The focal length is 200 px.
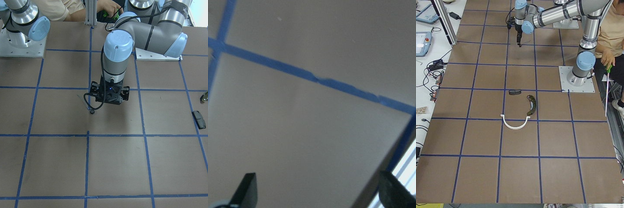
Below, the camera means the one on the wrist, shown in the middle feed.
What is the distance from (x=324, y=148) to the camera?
243 millimetres

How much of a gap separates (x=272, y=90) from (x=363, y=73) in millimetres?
103

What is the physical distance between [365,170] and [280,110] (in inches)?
5.03

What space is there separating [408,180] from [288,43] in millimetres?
221

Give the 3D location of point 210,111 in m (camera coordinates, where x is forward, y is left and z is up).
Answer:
(0.225, 0.116, -0.008)

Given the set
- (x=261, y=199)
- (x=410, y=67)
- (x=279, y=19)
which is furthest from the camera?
(x=261, y=199)

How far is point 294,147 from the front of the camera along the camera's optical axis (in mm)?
240

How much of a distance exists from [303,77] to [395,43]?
10.6 cm

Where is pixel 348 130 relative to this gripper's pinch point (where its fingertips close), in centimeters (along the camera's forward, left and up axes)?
(8.0, -4.0, 2.6)

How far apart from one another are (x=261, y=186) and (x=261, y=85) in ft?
0.41

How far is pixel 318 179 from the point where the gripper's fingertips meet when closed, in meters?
0.10

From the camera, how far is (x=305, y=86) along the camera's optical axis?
0.741 ft

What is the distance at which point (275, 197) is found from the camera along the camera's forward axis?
9.96 inches

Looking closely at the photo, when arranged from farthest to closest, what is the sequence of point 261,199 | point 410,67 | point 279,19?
point 261,199 > point 410,67 > point 279,19

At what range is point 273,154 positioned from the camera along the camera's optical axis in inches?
9.48

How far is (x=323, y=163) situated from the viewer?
0.25 metres

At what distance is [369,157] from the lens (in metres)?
0.25

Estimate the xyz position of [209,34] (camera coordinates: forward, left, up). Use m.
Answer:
(0.208, 0.109, 0.074)

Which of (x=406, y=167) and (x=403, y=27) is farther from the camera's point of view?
(x=406, y=167)

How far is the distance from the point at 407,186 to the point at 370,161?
0.199ft

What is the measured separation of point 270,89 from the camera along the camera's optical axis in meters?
0.22

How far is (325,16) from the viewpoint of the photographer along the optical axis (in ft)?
0.69

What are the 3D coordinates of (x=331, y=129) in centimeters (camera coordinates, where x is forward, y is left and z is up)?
(23.8, -2.3, -3.0)

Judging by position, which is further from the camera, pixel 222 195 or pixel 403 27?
pixel 222 195

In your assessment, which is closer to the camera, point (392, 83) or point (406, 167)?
point (392, 83)

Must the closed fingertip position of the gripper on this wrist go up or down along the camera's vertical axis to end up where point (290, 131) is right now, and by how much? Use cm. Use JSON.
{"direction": "up", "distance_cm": 2.5}

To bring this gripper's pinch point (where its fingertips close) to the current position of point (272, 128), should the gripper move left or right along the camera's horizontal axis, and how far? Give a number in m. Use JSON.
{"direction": "left", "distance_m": 0.049}
